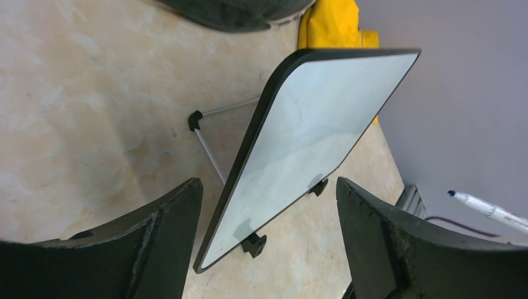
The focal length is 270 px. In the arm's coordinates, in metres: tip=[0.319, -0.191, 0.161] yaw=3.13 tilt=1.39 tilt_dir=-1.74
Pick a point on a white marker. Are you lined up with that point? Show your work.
White marker: pixel (494, 212)
Going straight down, the gripper lands at: (236, 196)
Gap right in the image ≈ 0.132 m
Gap up in the image ≈ -0.008 m
Image right, in the arm's axes = (cos(yaw), sin(yaw)) = (cos(3.13), sin(3.13)) = (-1.000, 0.012)
Image up, in the arm's axes = (-sin(yaw), cos(yaw)) = (-0.012, -1.000)
Move = gap right × image right + gap up × image up = 0.132 × (-1.000, 0.012) + (-0.008) × (-0.012, -1.000) = (-0.132, 0.010) m
Goal = tip + move = (0.319, -0.191) + (-0.132, 0.010) = (0.187, -0.181) m
Distance to move = √((-0.132)² + 0.010²) = 0.132 m
Lined up (within 0.02 m)? 0.132 ≥ 0.02, so no
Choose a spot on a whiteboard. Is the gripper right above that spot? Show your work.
Whiteboard: pixel (330, 86)
Going straight down, the gripper lands at: (236, 196)
Gap right in the image ≈ 0.030 m
Gap up in the image ≈ 0.067 m
Image right, in the arm's axes = (cos(yaw), sin(yaw)) = (cos(3.13), sin(3.13)) = (-1.000, 0.012)
Image up, in the arm's axes = (-sin(yaw), cos(yaw)) = (-0.012, -1.000)
Move = gap right × image right + gap up × image up = 0.030 × (-1.000, 0.012) + 0.067 × (-0.012, -1.000) = (-0.031, -0.067) m
Goal = tip + move = (0.319, -0.191) + (-0.031, -0.067) = (0.288, -0.258) m
Distance to move = √((-0.031)² + (-0.067)²) = 0.074 m
Lined up (within 0.02 m)? 0.074 ≥ 0.02, so no
